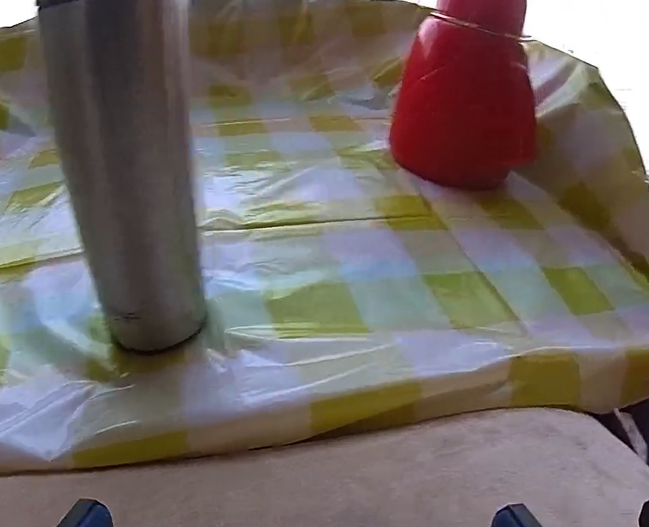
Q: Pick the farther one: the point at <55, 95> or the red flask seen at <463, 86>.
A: red flask seen at <463, 86>
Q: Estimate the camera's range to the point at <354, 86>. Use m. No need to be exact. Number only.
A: 0.63
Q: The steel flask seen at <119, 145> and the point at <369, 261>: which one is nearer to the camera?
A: steel flask seen at <119, 145>
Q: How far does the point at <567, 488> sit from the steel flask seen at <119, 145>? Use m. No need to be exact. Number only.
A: 0.24
